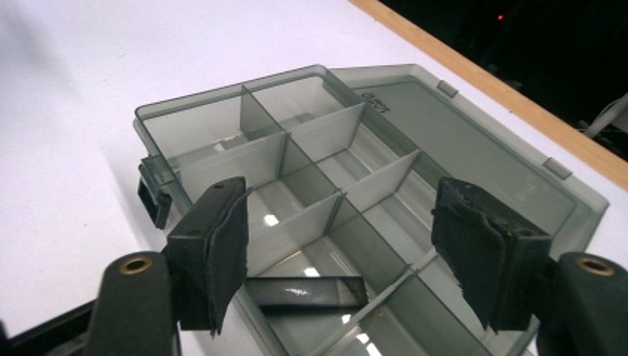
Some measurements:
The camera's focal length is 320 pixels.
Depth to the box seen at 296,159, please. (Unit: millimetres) 178 millimetres
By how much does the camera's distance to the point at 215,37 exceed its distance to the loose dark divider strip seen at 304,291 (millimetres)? 151 millimetres
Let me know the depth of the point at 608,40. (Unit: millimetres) 1240 millimetres
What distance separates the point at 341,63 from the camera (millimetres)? 324 millimetres
